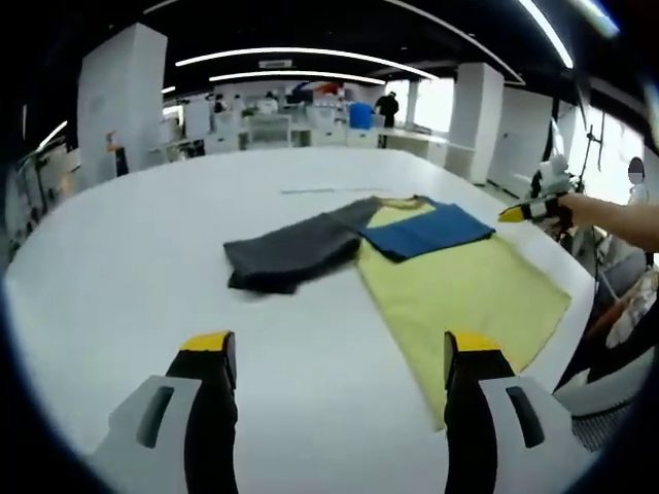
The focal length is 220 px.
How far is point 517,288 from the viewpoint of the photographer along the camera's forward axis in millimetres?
262

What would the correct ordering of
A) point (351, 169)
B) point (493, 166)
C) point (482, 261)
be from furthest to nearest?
point (493, 166) > point (351, 169) > point (482, 261)

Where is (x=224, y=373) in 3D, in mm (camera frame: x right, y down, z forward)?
(-48, 56, 71)

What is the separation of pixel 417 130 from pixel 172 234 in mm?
4763

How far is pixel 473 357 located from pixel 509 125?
5.370m

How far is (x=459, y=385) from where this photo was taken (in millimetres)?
62

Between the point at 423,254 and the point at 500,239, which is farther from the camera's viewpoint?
the point at 500,239

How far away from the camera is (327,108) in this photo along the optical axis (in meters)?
2.111

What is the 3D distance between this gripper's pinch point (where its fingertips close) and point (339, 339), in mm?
85

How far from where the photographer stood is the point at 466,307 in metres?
0.234

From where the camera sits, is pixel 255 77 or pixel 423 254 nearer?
pixel 423 254

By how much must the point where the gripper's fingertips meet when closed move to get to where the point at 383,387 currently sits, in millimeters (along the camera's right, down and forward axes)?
(41, 75, 31)

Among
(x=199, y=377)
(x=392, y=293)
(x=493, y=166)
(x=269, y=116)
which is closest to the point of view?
(x=199, y=377)

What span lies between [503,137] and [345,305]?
530.5 centimetres

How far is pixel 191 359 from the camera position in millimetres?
70

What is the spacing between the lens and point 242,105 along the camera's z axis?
15.492 ft

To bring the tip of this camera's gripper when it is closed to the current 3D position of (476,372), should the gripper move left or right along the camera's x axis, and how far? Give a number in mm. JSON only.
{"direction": "right", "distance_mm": 56}

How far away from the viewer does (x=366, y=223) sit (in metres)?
0.383

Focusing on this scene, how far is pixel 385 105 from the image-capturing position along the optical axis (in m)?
3.945

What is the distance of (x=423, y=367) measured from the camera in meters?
0.170

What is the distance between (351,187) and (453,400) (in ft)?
1.714

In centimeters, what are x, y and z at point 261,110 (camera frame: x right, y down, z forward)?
(-210.5, -353.8, 488.0)

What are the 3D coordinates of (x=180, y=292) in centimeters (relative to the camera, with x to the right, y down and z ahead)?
(-19.8, 6.4, 21.6)

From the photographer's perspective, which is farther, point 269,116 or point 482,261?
point 269,116

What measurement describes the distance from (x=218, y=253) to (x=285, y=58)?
653.2 cm

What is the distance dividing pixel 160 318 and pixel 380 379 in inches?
9.65

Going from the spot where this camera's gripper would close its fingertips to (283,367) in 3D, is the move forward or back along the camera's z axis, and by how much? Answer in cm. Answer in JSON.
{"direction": "forward", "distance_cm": 4.1}
